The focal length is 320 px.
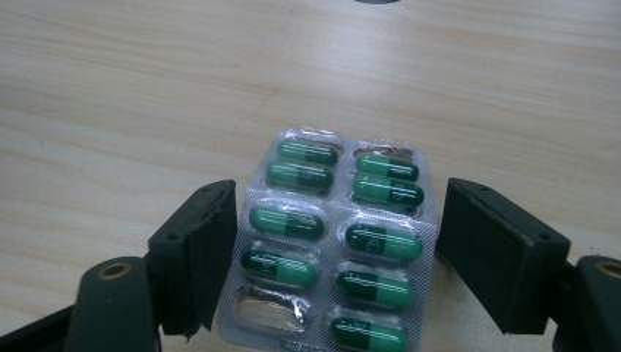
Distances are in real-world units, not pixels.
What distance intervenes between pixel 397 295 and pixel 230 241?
4.8 centimetres

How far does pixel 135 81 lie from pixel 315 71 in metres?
0.09

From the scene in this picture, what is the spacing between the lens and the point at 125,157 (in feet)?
0.42

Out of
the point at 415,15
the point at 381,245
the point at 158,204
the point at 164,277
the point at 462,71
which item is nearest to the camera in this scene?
the point at 164,277

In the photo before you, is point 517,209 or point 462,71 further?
point 462,71

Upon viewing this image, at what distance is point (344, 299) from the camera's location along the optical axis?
0.09 m

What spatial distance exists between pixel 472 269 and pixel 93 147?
0.14 m

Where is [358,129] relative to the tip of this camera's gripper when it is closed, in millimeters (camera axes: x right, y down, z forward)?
(11, -26, 22)

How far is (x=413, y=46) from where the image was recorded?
15.9 centimetres

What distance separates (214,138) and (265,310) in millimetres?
73

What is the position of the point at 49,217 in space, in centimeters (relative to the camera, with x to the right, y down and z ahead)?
(-9.6, 1.5, 11.6)

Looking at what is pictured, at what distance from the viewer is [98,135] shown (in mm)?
134

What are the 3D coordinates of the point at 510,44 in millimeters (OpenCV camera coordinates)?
(101, -66, 159)

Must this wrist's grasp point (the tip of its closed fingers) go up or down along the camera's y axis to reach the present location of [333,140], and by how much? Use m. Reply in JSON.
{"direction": "up", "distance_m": 0.020}

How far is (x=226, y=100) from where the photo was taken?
0.14 meters

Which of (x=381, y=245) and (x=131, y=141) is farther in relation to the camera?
(x=131, y=141)

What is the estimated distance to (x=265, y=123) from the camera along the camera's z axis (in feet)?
0.45

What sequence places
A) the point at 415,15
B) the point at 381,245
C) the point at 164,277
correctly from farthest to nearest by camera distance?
the point at 415,15 → the point at 381,245 → the point at 164,277

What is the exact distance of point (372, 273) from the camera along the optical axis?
9.0cm

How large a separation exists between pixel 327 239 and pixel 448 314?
45 millimetres

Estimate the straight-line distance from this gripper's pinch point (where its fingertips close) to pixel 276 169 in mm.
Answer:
24

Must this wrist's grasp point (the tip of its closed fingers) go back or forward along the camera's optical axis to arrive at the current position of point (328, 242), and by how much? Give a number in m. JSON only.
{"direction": "back", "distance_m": 0.018}

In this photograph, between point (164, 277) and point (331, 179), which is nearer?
point (164, 277)

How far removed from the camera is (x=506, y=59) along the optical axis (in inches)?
6.07

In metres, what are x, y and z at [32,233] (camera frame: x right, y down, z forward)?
(-0.099, 0.021, 0.113)

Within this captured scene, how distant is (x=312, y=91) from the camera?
0.14 m

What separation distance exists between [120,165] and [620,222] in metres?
0.19
